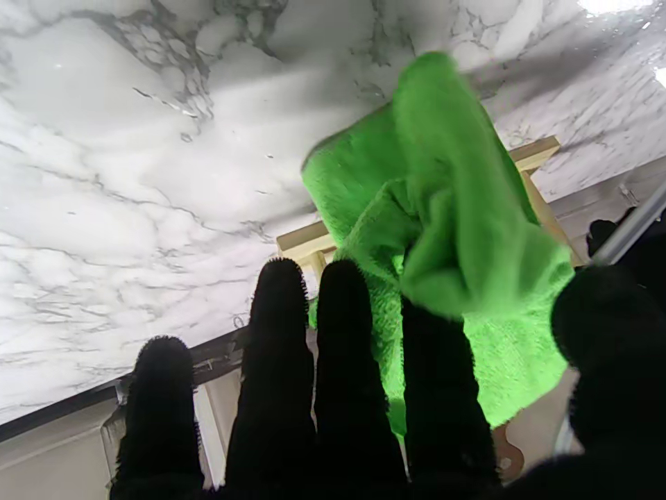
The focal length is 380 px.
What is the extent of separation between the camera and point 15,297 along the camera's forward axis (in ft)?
0.872

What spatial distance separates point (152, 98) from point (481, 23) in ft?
0.583

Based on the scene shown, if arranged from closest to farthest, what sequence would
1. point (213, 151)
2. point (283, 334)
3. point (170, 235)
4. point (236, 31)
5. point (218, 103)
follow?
point (283, 334) < point (236, 31) < point (218, 103) < point (213, 151) < point (170, 235)

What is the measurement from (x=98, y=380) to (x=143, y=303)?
0.230 meters

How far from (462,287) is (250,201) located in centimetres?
20.4

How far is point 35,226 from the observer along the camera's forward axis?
213mm

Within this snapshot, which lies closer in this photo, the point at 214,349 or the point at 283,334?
the point at 283,334

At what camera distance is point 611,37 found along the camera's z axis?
10.86 inches

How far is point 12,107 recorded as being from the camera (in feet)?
0.498

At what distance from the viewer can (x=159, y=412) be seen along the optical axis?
0.326ft

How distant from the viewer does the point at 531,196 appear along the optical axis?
423 millimetres

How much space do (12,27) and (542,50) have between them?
0.288 meters

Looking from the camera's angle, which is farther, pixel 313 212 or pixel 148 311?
pixel 148 311

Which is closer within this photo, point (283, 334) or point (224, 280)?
point (283, 334)

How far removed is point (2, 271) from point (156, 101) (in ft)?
0.507

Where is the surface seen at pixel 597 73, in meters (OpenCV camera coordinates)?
(0.234, -0.156, 0.319)

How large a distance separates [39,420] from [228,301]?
314mm

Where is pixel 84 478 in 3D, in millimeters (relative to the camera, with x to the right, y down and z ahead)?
(-317, 293, 501)

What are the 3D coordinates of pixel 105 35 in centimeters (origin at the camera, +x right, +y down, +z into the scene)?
(-8.1, -7.6, 14.1)

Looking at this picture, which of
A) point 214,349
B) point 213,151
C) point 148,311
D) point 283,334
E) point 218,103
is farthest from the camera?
point 214,349

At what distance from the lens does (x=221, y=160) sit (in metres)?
0.227

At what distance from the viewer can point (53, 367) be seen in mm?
405

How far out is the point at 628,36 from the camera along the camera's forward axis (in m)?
0.284
